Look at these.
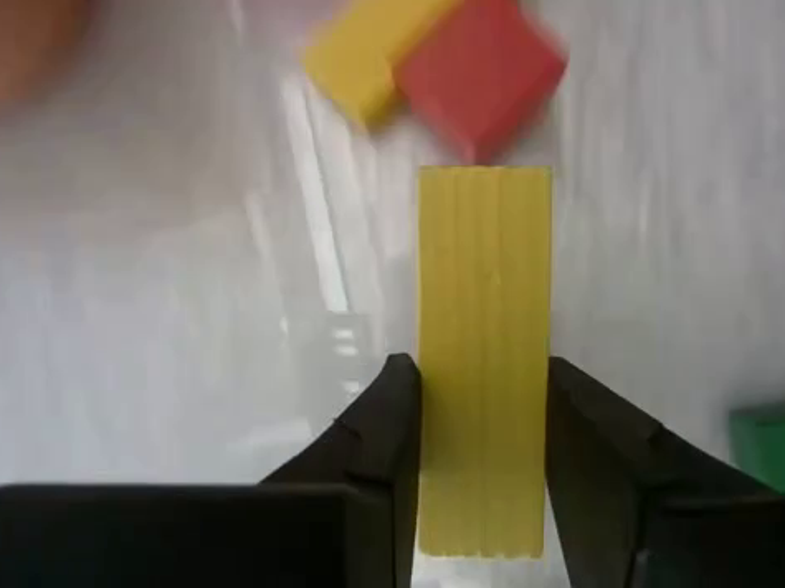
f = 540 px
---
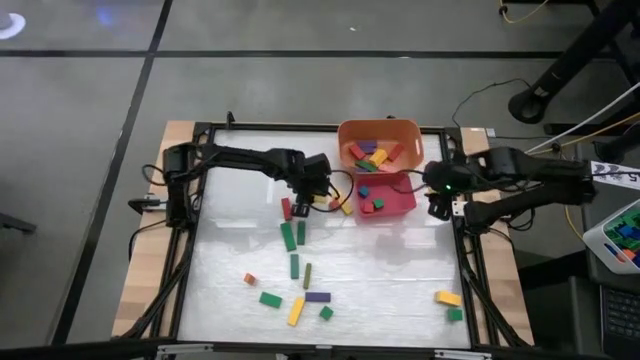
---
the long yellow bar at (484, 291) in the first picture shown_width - 22mm
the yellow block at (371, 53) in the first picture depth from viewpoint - 135mm
